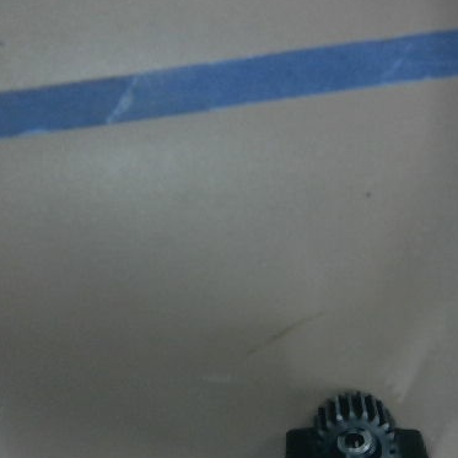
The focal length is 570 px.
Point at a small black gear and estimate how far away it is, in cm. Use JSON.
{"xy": [353, 424], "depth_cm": 14.8}
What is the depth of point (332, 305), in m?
0.146
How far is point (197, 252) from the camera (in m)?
0.140
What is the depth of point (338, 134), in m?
0.133
